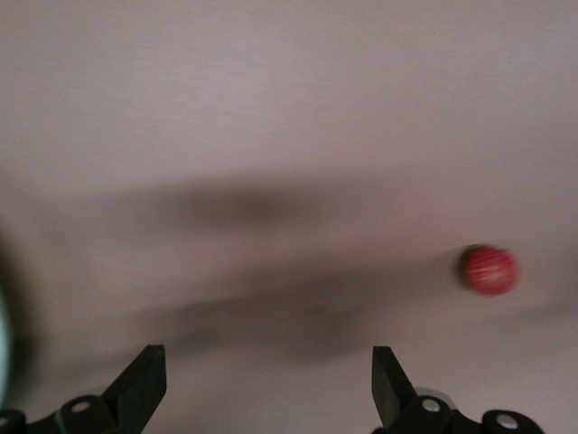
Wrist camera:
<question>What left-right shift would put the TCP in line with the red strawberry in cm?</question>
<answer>right by 13.0</answer>
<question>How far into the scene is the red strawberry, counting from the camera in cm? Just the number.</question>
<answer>21.1</answer>
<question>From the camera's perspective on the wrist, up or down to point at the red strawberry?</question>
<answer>up</answer>
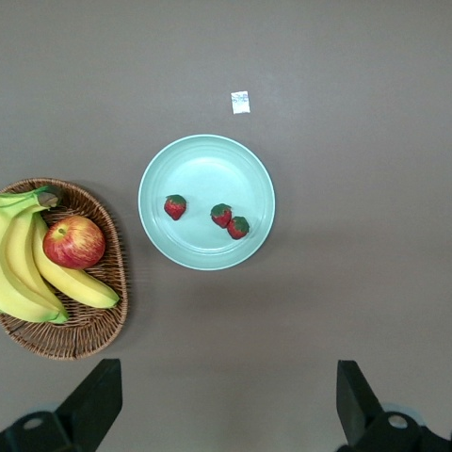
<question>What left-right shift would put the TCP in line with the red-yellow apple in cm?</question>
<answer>left by 23.1</answer>
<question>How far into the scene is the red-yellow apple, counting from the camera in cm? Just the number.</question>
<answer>48.7</answer>
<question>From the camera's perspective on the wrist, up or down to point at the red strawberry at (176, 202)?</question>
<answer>up</answer>
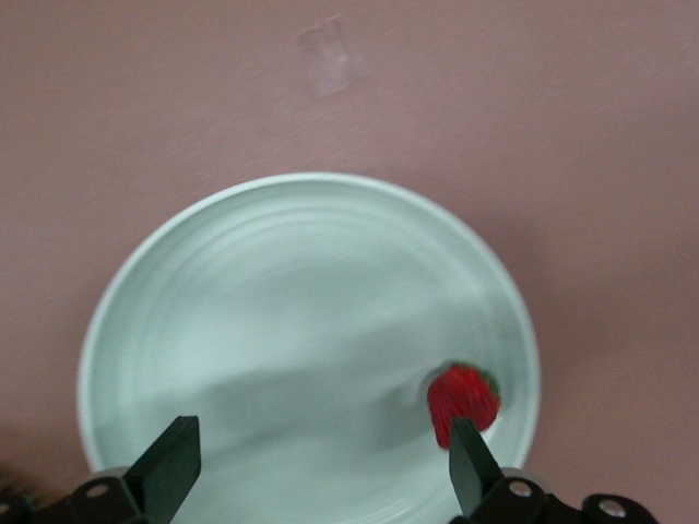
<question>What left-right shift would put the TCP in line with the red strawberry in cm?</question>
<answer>right by 6.2</answer>
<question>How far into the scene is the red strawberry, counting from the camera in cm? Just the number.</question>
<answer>19.5</answer>
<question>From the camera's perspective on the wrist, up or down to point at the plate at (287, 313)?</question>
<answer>up</answer>
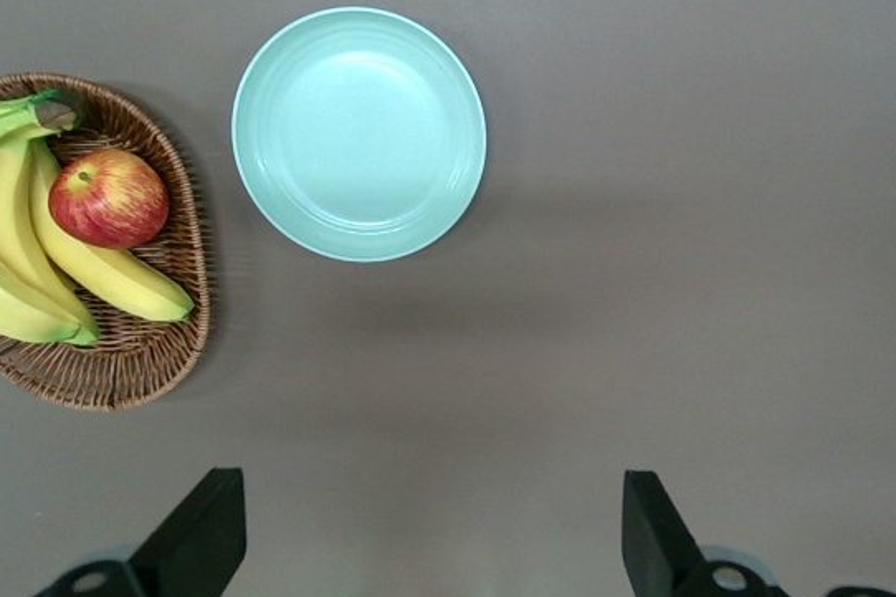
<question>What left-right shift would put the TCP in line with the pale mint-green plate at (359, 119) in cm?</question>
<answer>left by 8.4</answer>
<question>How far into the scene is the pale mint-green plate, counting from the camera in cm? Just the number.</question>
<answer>51.7</answer>
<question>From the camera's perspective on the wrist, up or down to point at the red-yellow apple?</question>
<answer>up</answer>
